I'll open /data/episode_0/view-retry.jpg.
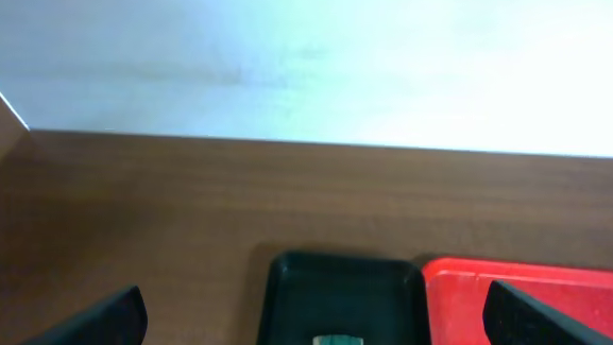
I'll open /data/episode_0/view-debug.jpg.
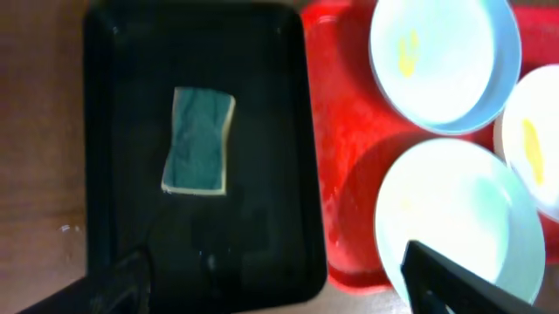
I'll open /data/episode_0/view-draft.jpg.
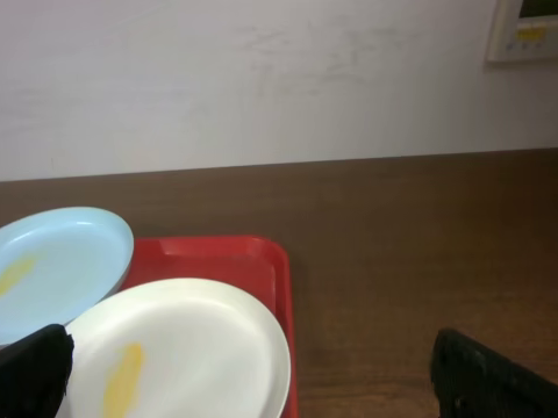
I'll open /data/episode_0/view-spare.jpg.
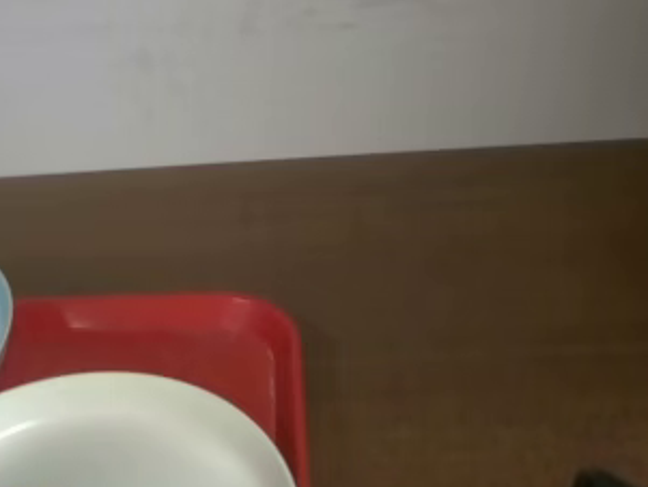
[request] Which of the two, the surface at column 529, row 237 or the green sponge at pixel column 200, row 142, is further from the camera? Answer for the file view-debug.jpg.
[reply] The farther one is the surface at column 529, row 237.
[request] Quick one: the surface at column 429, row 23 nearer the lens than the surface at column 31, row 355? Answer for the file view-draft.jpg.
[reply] No
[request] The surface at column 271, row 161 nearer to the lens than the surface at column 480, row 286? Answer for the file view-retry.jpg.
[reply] No
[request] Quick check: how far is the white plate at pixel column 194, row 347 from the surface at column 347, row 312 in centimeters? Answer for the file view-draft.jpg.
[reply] I'd say 13.3 cm.
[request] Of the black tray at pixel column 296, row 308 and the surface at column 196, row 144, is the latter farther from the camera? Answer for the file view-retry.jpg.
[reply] Yes
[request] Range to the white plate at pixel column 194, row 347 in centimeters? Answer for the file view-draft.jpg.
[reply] Depth: 29.7 cm.
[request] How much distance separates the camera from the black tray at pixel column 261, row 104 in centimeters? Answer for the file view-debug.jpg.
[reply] It's about 28.8 cm away.
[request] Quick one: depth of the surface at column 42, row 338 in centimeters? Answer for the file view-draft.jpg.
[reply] The surface at column 42, row 338 sits about 8.0 cm away.
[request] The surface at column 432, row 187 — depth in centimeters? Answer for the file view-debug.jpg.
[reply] It's 30.6 cm away.
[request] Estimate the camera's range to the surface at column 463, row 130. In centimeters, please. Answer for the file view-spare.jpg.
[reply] 63.7 cm, roughly.
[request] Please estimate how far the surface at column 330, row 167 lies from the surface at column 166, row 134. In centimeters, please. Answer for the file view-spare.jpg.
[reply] My estimate is 14.6 cm.
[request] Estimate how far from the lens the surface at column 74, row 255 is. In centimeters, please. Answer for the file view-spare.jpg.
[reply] Estimated at 48.1 cm.
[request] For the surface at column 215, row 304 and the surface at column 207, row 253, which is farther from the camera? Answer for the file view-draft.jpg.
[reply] I'd go with the surface at column 207, row 253.
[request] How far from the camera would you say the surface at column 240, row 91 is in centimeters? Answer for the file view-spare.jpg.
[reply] Close to 59.3 cm.
